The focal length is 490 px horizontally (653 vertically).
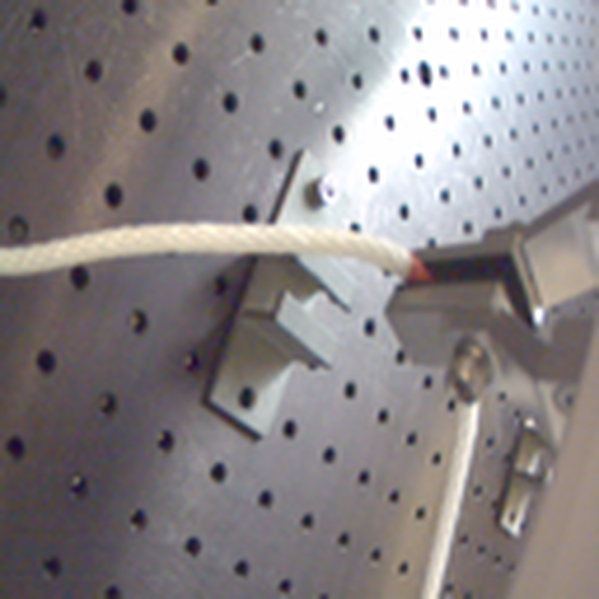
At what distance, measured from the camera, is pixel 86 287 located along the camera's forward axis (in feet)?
0.517

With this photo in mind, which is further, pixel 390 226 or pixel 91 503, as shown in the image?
pixel 390 226

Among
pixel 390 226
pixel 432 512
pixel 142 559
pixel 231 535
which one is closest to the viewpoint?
pixel 142 559

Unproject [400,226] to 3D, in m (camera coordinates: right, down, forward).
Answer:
(0.048, -0.029, 0.245)

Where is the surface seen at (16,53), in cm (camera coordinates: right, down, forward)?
(-9.7, -6.3, 13.9)

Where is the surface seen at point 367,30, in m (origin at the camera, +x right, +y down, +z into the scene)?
(0.032, -0.102, 0.230)

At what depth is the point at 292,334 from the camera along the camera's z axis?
17.4 centimetres

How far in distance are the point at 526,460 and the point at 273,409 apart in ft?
0.717

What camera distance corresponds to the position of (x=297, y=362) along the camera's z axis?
20.9 centimetres

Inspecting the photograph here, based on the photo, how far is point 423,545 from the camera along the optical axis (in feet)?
0.867

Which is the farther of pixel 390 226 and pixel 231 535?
pixel 390 226

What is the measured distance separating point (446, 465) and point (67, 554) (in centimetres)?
20.6

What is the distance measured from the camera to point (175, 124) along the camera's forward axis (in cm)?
17.5

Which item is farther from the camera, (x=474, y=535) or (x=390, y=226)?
(x=474, y=535)

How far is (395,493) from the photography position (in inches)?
9.90

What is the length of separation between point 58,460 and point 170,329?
55 millimetres

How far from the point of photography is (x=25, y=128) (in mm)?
143

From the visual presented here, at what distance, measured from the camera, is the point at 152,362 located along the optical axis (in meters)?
0.172

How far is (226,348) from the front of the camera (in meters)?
0.186

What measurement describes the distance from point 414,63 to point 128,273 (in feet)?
0.568

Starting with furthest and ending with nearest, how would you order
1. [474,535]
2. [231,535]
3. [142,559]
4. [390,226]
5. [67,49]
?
[474,535] → [390,226] → [231,535] → [142,559] → [67,49]

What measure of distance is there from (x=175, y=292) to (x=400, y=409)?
12.8 cm

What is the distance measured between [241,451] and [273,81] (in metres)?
0.116
